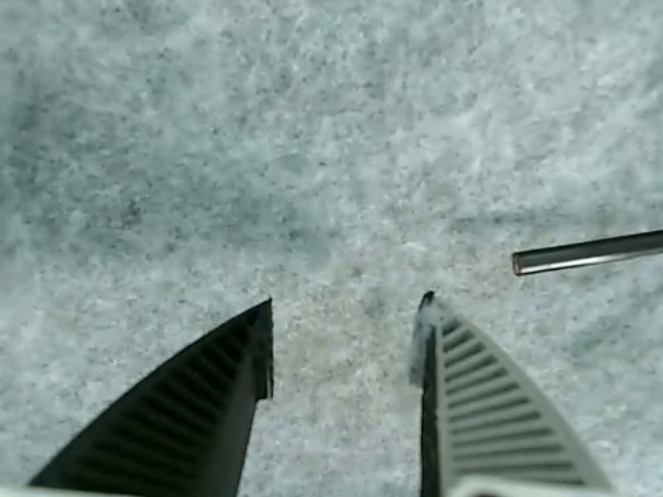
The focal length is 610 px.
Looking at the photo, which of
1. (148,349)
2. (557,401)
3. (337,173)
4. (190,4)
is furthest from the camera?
(557,401)

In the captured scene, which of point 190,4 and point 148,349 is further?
point 148,349

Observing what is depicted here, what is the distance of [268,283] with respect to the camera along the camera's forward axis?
0.467ft

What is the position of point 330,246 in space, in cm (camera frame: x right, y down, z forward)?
(0.0, 0.0, 13.8)

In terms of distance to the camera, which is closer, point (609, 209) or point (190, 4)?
point (190, 4)

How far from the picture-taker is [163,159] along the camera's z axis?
0.392 feet

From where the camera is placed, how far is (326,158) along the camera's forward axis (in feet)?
0.409

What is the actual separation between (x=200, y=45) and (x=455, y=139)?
0.177 ft

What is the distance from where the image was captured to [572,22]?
11.5cm

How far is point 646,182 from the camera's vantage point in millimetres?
140

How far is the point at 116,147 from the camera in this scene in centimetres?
11.7

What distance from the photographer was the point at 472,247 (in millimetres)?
145

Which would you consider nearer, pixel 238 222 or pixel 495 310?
pixel 238 222

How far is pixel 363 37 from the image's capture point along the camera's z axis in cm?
11.1

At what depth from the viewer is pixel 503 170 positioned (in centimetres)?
13.3

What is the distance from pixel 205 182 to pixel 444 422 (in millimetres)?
66

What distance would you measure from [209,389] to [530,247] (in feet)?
0.277

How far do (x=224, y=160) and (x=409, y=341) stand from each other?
0.232 ft

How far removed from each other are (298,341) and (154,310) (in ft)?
0.120

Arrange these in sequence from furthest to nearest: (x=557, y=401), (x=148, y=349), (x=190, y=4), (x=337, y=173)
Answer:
1. (x=557, y=401)
2. (x=148, y=349)
3. (x=337, y=173)
4. (x=190, y=4)

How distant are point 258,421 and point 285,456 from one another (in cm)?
1.9

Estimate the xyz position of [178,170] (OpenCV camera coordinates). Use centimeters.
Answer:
(-3.1, -1.6, 12.1)

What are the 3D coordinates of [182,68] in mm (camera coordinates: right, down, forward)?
(-27, -33, 110)
